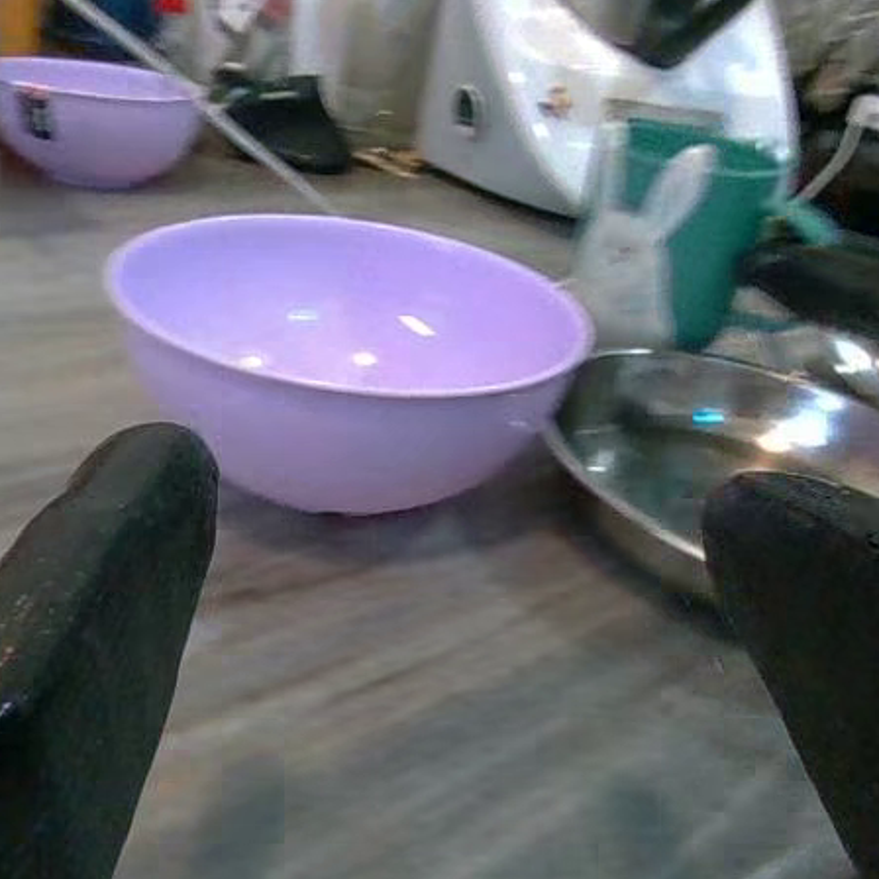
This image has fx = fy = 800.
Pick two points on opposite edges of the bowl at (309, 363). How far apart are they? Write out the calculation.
Physical size: about 11.5 cm
Edges: (129, 352), (568, 379)
Size in pixels = sqrt((568 - 129)^2 + (379 - 352)^2) = 440 px
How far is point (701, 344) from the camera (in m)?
0.356
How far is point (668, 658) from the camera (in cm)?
21.3
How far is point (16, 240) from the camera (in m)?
0.413
